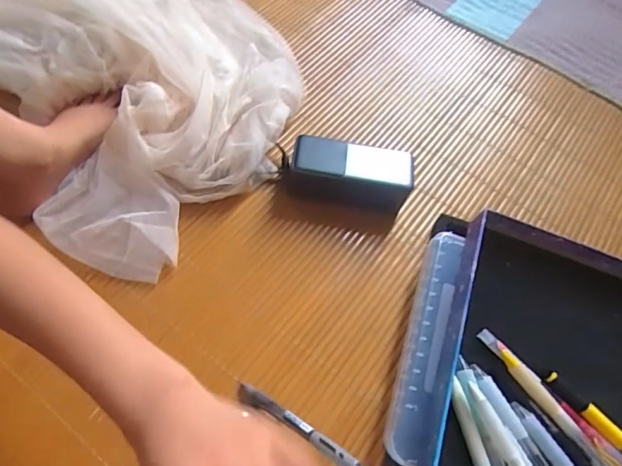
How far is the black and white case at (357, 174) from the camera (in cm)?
48.0
